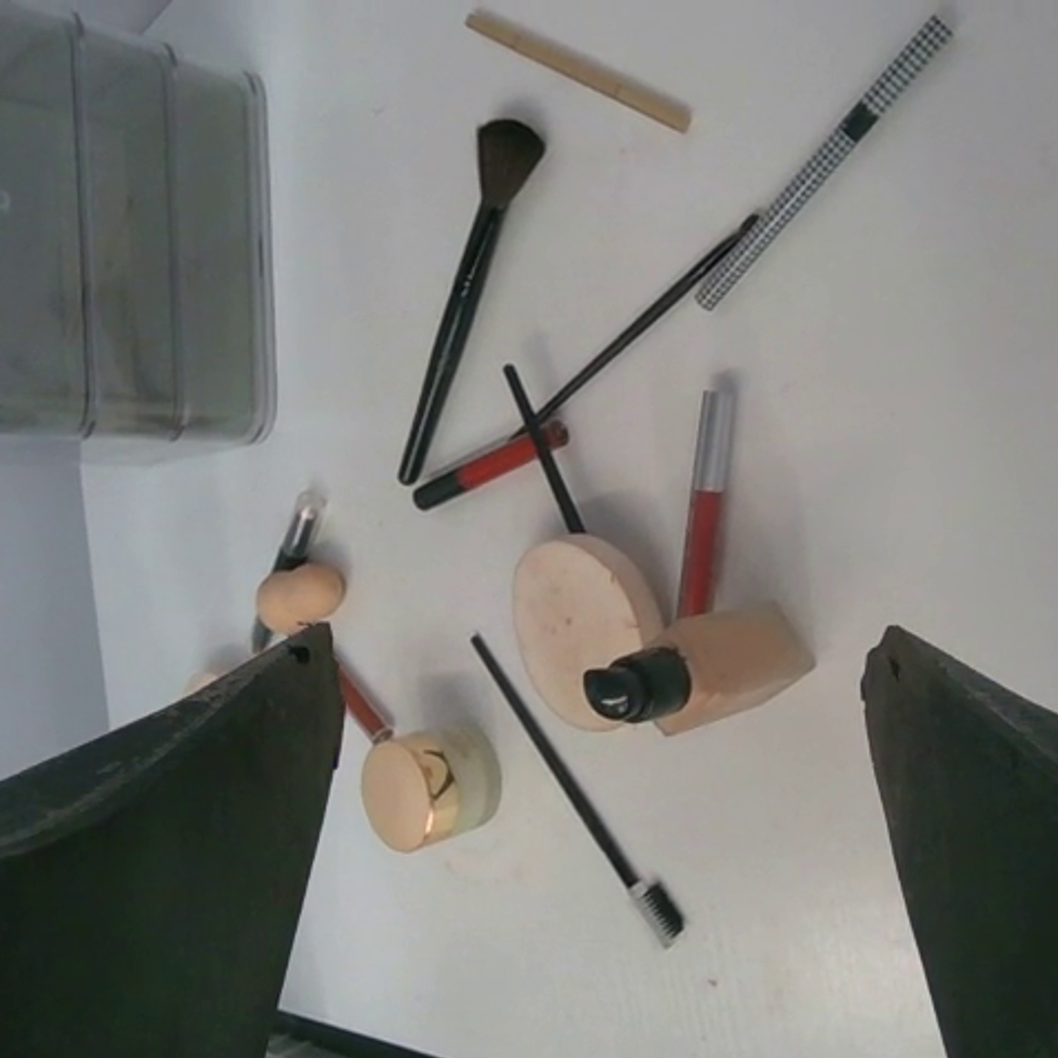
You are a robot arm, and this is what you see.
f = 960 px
Q: The spot occupied by the round compact at (x=588, y=619) is where the small beige bottle at (x=726, y=659) needs to end up; what move in the camera's left/right, up/down and forward/back directions gets it there?
a: left: 5.0 centimeters, then up: 0.7 centimeters, then forward: 7.8 centimeters b: right: 5.0 centimeters, then up: 0.7 centimeters, then forward: 7.8 centimeters
A: a
Q: Considering the gripper fingers open to 8 centimeters, is the small beige bottle narrow enough to fit between them?
a: No b: Yes
A: b
